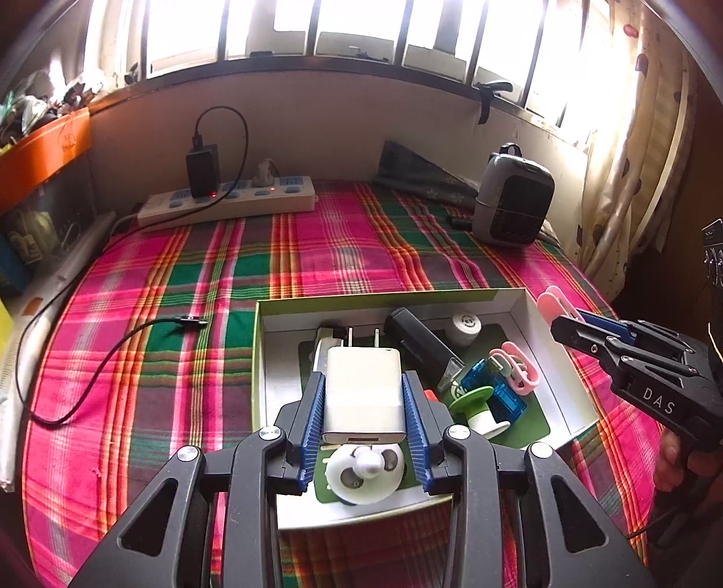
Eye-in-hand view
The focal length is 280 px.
Depth reading at the green spool at (x=475, y=400)? 0.16 meters.
Depth reading at the white wall charger at (x=364, y=394)? 0.11 meters.
Depth reading at the power strip at (x=226, y=204)? 0.31 meters.
Depth reading at the white round gadget at (x=364, y=471)? 0.13 meters.
